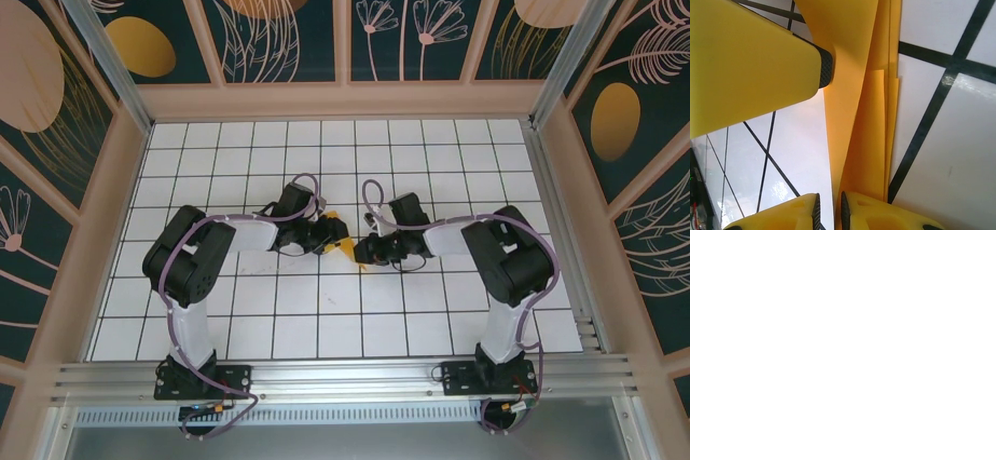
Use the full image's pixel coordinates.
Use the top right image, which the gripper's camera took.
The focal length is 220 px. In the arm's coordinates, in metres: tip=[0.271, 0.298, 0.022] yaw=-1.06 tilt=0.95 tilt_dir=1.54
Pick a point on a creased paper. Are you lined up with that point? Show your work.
Creased paper: pixel (864, 100)
Where the gripper would land, going straight down: (840, 200)
Offset right in the image ≈ 0.014 m
Offset up in the image ≈ 0.044 m
Image right, in the arm's axes = (cos(yaw), sin(yaw)) = (cos(-1.06), sin(-1.06)) = (0.489, -0.872)
Image up, in the arm's axes = (-sin(yaw), cos(yaw)) = (0.872, 0.489)
Move = offset right × image right + offset up × image up = 0.014 × (0.489, -0.872) + 0.044 × (0.872, 0.489) = (0.045, 0.009) m
Target = tip + move = (0.271, 0.298) + (0.045, 0.009) = (0.316, 0.307) m
Distance to move = √(0.045² + 0.009²) = 0.046 m
Lined up (within 0.02 m)? 0.046 ≥ 0.02, so no
